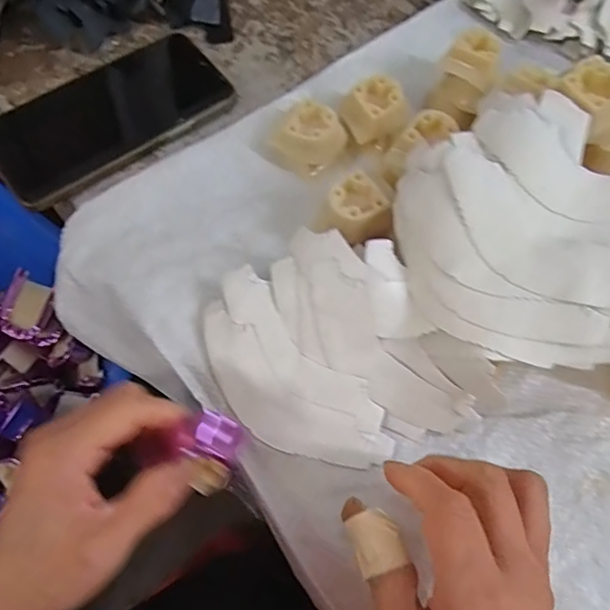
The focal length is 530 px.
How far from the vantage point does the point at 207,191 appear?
13.79 inches

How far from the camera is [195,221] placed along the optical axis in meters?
0.338

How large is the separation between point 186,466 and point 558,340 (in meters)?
0.184

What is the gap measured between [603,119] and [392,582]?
260 mm

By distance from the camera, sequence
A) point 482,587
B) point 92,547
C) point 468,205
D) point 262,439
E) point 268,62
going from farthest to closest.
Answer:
point 268,62
point 262,439
point 468,205
point 92,547
point 482,587

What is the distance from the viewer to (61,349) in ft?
1.465

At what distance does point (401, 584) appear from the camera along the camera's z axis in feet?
0.673

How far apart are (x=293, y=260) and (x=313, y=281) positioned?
1.8cm

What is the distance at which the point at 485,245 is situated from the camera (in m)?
0.258

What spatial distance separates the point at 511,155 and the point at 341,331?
0.125 m

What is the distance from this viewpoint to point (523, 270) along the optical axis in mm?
253

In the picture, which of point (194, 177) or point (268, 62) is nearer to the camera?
point (194, 177)

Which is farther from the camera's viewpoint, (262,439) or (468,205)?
(262,439)

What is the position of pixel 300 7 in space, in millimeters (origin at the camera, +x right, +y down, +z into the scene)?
(-4, -241, 426)

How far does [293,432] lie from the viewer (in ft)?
0.953

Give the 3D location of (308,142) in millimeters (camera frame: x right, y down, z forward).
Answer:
(2, -105, 339)

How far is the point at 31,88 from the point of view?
377mm

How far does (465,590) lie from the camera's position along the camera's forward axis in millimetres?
183

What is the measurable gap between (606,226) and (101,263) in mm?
281

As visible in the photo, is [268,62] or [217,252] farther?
[268,62]

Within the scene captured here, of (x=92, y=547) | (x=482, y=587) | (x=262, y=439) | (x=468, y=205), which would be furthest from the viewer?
(x=262, y=439)

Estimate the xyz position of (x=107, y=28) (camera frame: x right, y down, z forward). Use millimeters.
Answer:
(-148, -207, 393)

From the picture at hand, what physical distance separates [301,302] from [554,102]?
0.173m
